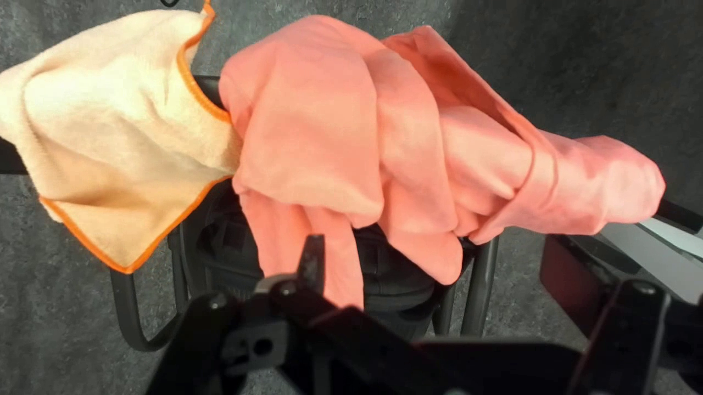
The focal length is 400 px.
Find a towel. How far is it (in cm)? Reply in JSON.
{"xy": [128, 144], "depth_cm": 25.7}
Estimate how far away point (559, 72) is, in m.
1.09
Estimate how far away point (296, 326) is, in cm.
10.2
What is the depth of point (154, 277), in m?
1.44
